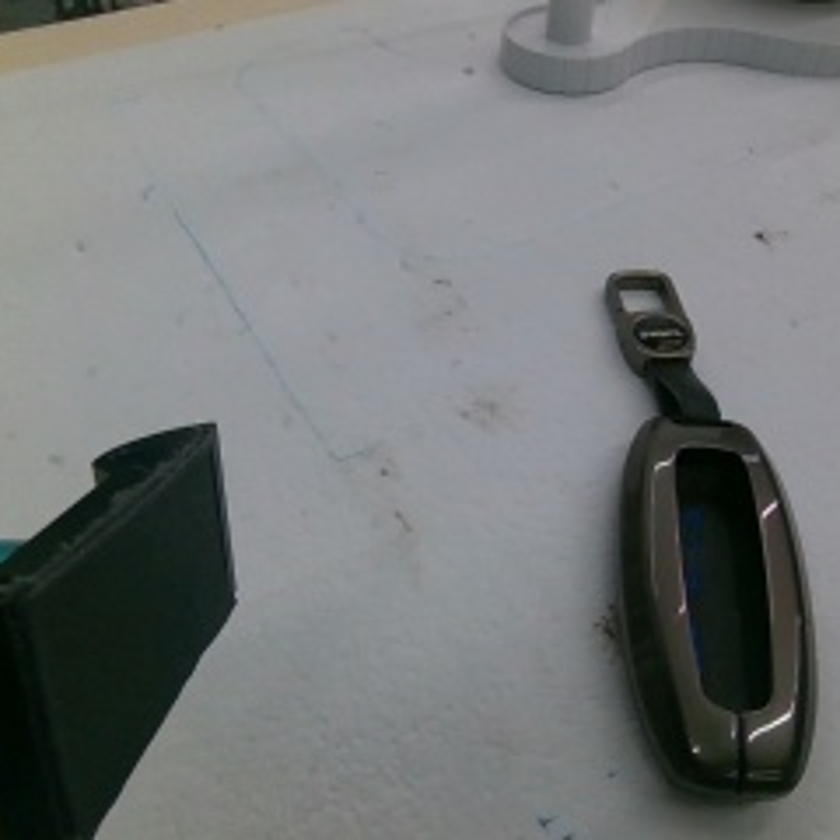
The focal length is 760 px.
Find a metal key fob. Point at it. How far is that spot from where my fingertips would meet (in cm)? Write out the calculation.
Where the fingertips would meet: pixel (558, 470), depth ≈ 11.4 cm
Metal key fob: pixel (719, 624), depth ≈ 16.5 cm
Ahead = object depth − fingertip depth = 16.5 − 11.4 = 5.1 cm
Right of the fingertips ≈ 3.9 cm
Down from the fingertips ≈ 3.7 cm
Straight-line distance = √(ahead² + right² + down²) = √(5.1² + 3.9² + 3.7²) = 7.4 cm
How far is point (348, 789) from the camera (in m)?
0.15
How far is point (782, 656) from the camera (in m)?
0.16
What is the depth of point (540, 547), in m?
0.18
